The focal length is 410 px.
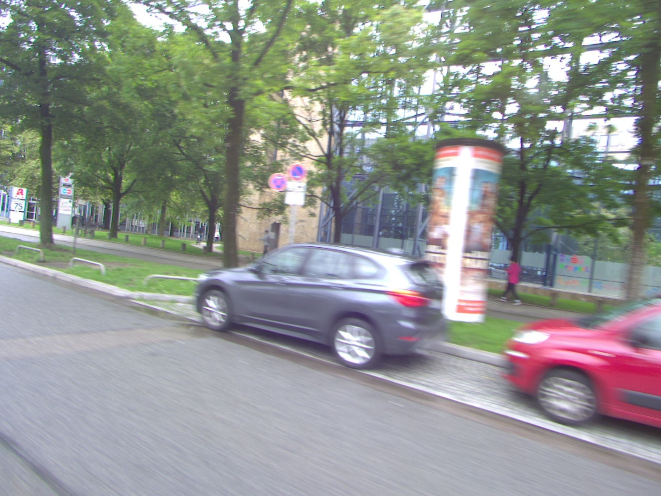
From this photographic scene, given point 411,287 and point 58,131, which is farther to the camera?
point 58,131

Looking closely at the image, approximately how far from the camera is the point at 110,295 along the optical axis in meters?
9.06

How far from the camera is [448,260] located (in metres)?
8.47

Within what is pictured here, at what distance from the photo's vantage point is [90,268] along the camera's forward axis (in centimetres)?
1122

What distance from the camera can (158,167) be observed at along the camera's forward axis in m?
19.9

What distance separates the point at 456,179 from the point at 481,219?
3.15ft

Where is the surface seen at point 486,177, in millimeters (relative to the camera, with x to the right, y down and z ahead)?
(3277, -1428, 8387)

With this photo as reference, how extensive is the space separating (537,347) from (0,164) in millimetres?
57383

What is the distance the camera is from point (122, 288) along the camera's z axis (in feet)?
30.6

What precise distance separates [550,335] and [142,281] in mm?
8732

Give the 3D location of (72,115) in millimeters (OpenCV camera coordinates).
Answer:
(-9596, -4747, 16004)

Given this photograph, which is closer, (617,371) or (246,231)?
(617,371)

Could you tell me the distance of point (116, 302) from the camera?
8523 mm

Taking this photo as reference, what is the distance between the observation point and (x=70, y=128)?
51.6ft

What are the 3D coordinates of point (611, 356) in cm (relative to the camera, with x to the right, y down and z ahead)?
(284, 105, 391)

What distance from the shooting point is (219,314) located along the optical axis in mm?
6827

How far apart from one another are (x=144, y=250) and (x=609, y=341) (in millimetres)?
21084

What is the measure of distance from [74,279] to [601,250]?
96.8 ft

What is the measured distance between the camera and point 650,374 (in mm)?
3728

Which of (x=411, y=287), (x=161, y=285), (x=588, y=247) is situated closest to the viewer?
(x=411, y=287)

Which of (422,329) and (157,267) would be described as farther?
(157,267)

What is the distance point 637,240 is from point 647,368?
4.23m

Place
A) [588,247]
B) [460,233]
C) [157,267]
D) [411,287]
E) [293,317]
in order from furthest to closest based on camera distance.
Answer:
[588,247], [157,267], [460,233], [293,317], [411,287]
